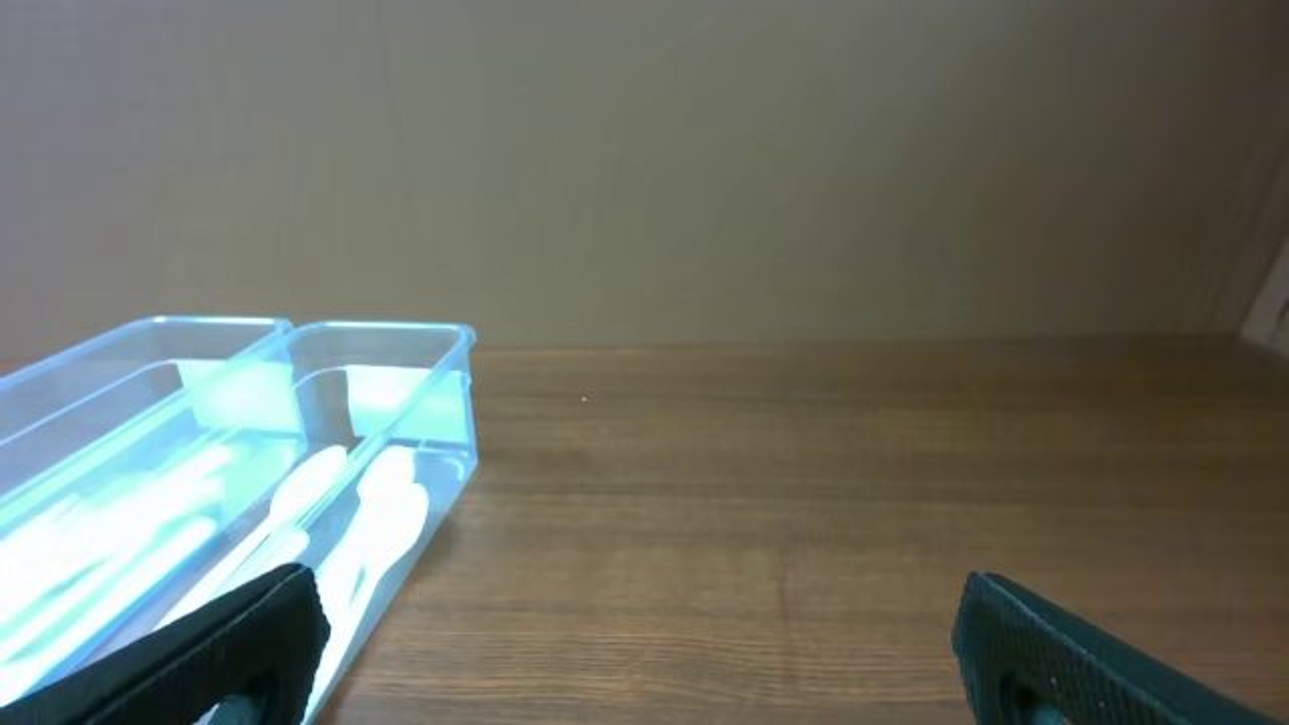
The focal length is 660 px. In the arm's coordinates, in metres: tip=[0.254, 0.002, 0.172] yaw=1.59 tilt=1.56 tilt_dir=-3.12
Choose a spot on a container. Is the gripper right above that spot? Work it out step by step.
Container: pixel (293, 456)
Where the gripper would land: below the picture
Gap right in the picture ≈ -0.251 m
Gap up in the picture ≈ 0.311 m
Picture right, in the arm's axes = (cos(yaw), sin(yaw)) = (cos(1.59), sin(1.59)) = (-0.019, 1.000)
Picture up, in the arm's axes = (-sin(yaw), cos(yaw)) = (-1.000, -0.019)
Move = gap right × picture right + gap up × picture up = -0.251 × (-0.019, 1.000) + 0.311 × (-1.000, -0.019) = (-0.306, -0.257) m
New position = tip + move = (0.254, 0.002) + (-0.306, -0.257) = (-0.052, -0.255) m
Length of the move = √((-0.306)² + (-0.257)²) = 0.400 m
Lined up (within 0.02 m)? 0.400 ≥ 0.02, so no
